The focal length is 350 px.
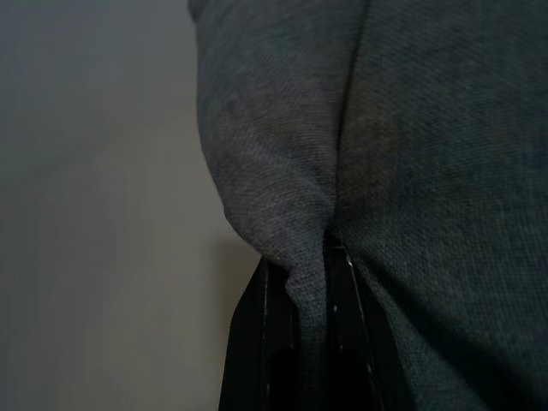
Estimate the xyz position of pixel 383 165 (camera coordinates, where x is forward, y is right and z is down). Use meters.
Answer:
(0.090, 0.028, -0.010)

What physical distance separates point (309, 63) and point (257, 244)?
0.172ft

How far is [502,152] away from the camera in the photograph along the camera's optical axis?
7.6 centimetres

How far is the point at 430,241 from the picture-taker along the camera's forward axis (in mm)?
82

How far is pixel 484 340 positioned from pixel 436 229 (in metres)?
0.03

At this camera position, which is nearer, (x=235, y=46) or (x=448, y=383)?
(x=448, y=383)

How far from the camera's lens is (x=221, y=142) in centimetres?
9.1

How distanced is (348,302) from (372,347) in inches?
0.41

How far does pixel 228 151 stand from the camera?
0.09m

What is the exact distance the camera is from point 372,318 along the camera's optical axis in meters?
0.07

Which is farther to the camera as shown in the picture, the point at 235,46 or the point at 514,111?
the point at 235,46

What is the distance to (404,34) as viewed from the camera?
8.9 cm

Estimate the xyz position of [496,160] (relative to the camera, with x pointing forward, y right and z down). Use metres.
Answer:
(0.076, 0.048, -0.010)

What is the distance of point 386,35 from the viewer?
9.2 centimetres

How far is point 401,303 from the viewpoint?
0.276 ft

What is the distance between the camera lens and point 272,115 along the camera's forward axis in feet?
0.29

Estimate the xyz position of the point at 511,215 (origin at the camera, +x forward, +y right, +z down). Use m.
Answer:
(0.074, 0.051, 0.002)

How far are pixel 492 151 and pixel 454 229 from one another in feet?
0.06

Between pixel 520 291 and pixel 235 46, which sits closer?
pixel 520 291

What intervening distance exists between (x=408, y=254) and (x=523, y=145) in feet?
0.11

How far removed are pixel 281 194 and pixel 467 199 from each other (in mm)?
42
